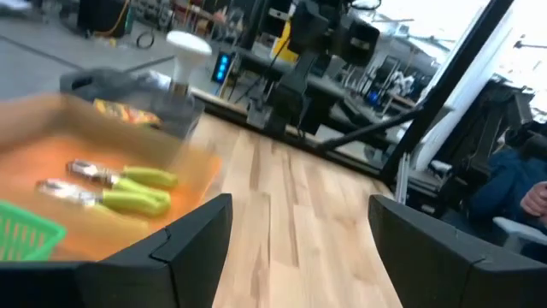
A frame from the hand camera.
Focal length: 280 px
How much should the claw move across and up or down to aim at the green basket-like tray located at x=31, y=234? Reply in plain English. Relative to where the gripper currently aims, the green basket-like tray lies 20.7 cm to the left and 7.8 cm down.
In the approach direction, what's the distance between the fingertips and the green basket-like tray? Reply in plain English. The approach-axis offset between the TCP and the green basket-like tray is 8.8 cm.
